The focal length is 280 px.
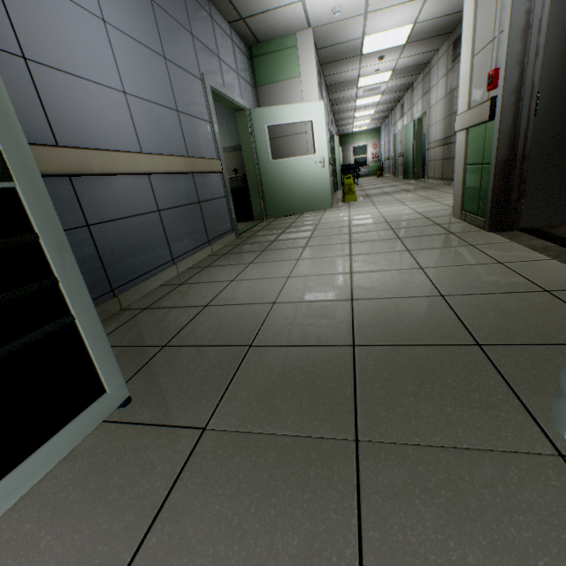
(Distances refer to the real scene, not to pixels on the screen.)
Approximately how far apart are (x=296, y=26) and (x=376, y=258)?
17.0 feet

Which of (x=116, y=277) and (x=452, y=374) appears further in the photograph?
(x=116, y=277)

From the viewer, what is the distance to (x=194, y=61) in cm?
354

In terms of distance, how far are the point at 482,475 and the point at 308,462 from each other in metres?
0.43

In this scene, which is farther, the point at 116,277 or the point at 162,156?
the point at 162,156

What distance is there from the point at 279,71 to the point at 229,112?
128cm

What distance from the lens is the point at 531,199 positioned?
253cm

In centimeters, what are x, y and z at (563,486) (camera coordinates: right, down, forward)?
(64, 47, 65)

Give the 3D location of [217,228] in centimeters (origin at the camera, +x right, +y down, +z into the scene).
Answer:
(-89, -75, 389)

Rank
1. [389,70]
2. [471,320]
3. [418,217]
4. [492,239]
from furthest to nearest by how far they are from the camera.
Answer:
1. [389,70]
2. [418,217]
3. [492,239]
4. [471,320]

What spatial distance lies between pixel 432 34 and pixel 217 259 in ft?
24.1

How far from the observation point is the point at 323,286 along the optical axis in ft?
6.59

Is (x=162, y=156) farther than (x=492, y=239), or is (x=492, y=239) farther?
(x=162, y=156)

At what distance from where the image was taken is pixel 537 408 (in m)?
0.85

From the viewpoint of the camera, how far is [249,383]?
45.2 inches

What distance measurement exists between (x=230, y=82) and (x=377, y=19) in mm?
3166

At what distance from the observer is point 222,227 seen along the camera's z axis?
159 inches

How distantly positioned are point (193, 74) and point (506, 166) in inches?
141

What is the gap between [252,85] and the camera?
227 inches

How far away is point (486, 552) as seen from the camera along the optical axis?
563mm

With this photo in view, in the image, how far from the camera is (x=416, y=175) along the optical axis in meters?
10.7

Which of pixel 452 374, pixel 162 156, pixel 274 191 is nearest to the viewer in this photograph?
pixel 452 374

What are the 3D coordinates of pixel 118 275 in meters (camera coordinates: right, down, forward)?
(-1.28, -0.06, 2.21)
